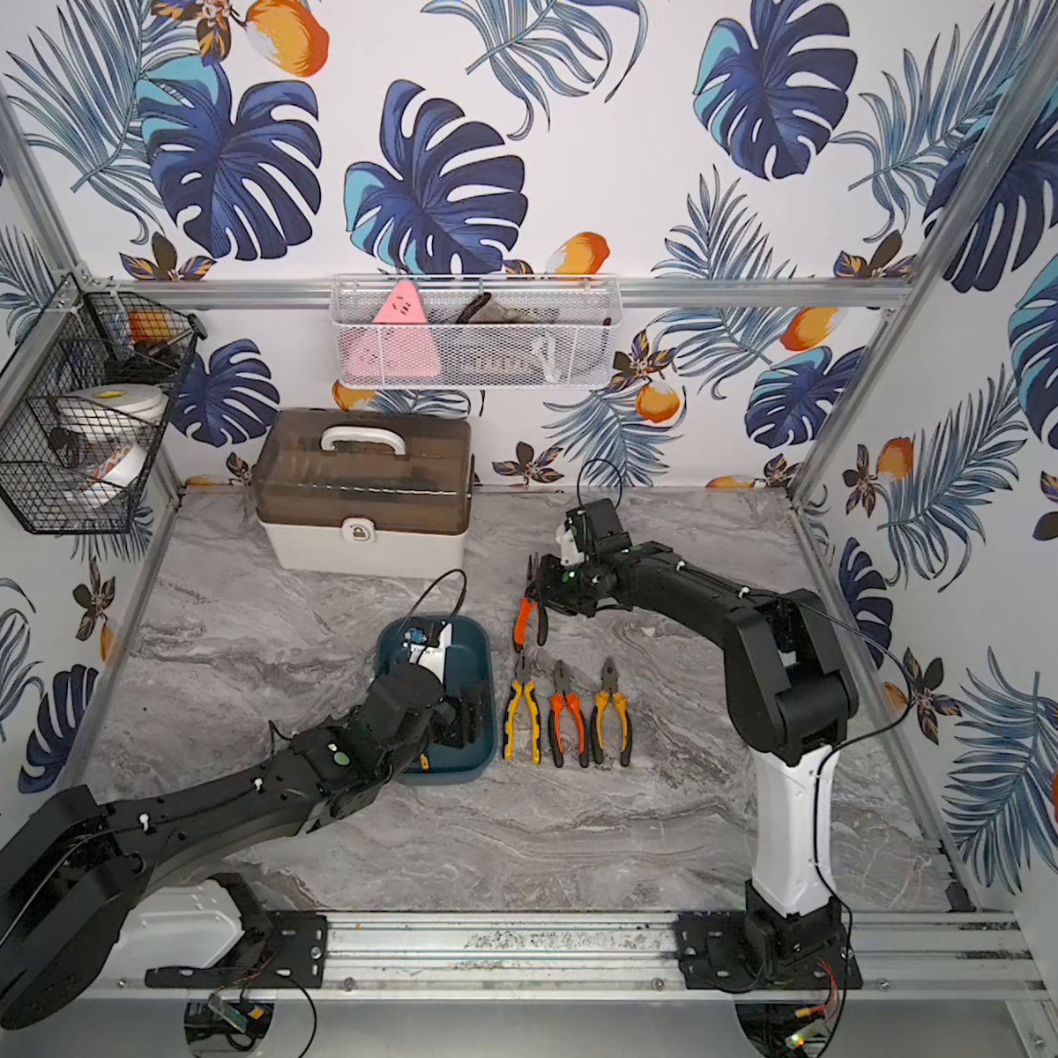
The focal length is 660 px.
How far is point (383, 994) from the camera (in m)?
0.74
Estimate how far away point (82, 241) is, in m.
0.91
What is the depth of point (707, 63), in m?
0.75
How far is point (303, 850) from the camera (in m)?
0.84
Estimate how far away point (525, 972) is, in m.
0.75
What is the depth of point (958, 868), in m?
0.87
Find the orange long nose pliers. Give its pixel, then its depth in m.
(558, 700), 0.957 m
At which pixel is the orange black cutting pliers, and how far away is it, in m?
(610, 691), 0.960 m
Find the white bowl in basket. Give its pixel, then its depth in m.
(96, 428), 0.819 m
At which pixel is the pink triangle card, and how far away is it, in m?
(398, 344), 0.885 m
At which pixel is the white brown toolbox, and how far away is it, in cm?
(376, 493), 92.4 cm
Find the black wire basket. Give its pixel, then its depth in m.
(73, 431), 0.826 m
